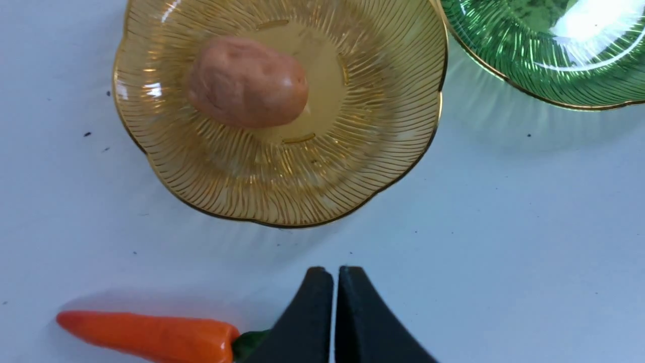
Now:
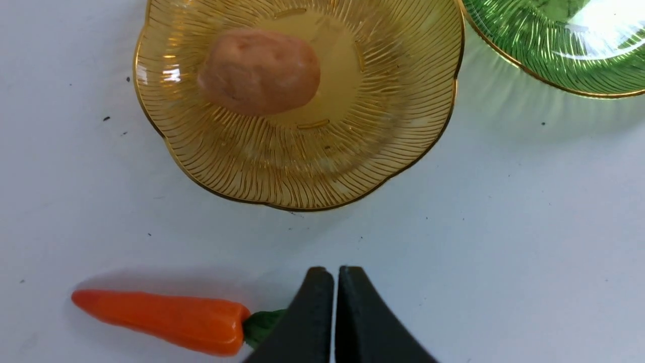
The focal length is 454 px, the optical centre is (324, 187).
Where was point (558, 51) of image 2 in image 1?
[542, 63]
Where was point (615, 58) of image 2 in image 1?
[597, 69]
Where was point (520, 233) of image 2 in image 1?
[507, 244]
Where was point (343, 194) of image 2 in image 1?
[331, 210]
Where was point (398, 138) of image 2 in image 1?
[384, 151]
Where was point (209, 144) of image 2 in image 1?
[193, 161]
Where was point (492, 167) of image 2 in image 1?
[479, 179]
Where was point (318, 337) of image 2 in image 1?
on the gripper
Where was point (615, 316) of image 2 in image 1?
[602, 325]
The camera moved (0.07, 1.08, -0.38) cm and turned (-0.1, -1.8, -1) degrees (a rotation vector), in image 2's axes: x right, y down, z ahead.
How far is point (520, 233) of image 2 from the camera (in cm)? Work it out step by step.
Match in image 1: (507, 244)
Lens distortion: small
Corrected for the turn = (507, 244) rotated by (0.1, 1.8, 1) degrees = (523, 247)
Disparity in y = 247 - 233 = 14 px
Pixels from centre = 247 - 187 = 60 px
Depth = (focal length * move down - pixels from centre * move ahead) / disparity = (454 * 1.08 - 60 * (-0.38)) / 14 = (490.32 - (-22.8)) / 14 = 513.12 / 14 = 36.7 cm
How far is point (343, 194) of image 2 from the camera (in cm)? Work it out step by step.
Match in image 1: (331, 210)
Lens distortion: small
Corrected for the turn = (331, 210) rotated by (0.1, 1.8, 1) degrees = (345, 209)
Disparity in y = 209 - 194 = 15 px
Pixels from centre = 209 - 187 = 22 px
Depth = (focal length * move down - pixels from centre * move ahead) / disparity = (454 * 1.08 - 22 * (-0.38)) / 15 = (490.32 - (-8.36)) / 15 = 498.68 / 15 = 33.2 cm
